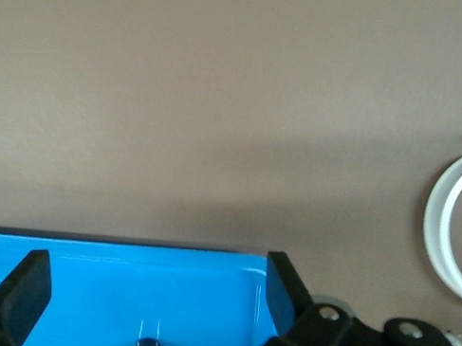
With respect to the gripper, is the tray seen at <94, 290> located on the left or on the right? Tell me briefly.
Left, judging by the image.
